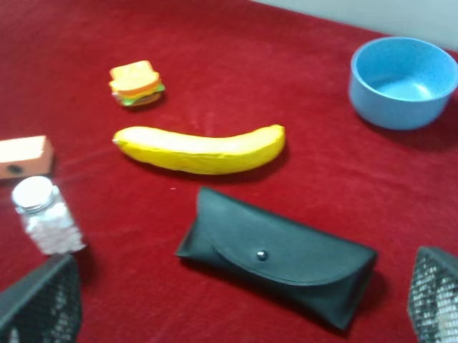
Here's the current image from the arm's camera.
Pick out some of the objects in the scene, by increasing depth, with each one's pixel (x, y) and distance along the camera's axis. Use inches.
- clear glass jar: [46, 218]; 14.7 in
- yellow banana: [160, 148]; 18.1 in
- orange block: [27, 156]; 18.2 in
- toy sandwich: [137, 83]; 20.8 in
- blue bowl: [396, 83]; 21.3 in

